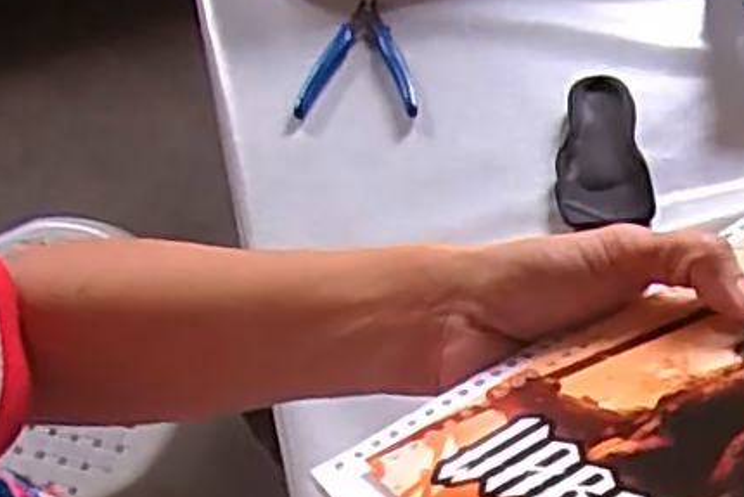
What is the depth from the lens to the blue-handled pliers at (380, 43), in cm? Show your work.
Edges: (294, 106), (419, 106)
Actual size across the line of sight ≈ 9.0 cm
Size in the image = 419 - 294 = 125 px
Focal length ≈ 1030 px
Depth = focal length * actual size / size in the image = 1030 * 9.0 / 125 = 74.2 cm
